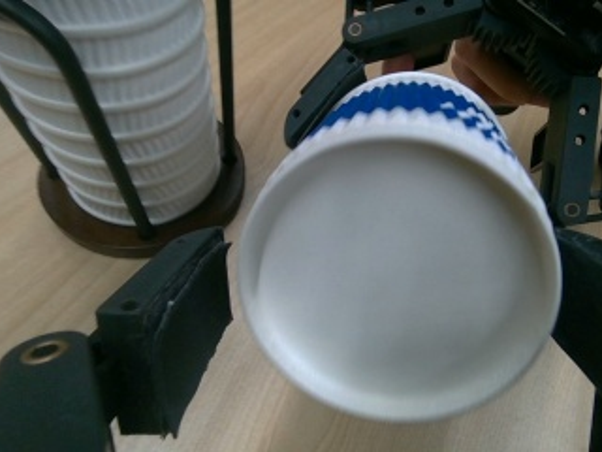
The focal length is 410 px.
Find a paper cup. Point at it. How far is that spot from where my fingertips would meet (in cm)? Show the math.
Where the fingertips would meet: at (376, 249), depth ~ 11.2 cm
Paper cup: at (401, 262), depth ~ 6.8 cm
Forward = object depth - fingertip depth = 6.8 - 11.2 = -4.4 cm
Right of the fingertips ~ 0.0 cm
Down from the fingertips ~ 0.0 cm
Distance = sqrt(forward**2 + right**2 + down**2) = sqrt((-4.4)**2 + 0.0**2 + 0.0**2) = 4.4 cm
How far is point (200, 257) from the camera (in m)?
0.083
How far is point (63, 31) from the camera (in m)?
0.119
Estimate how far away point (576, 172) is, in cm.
12.8
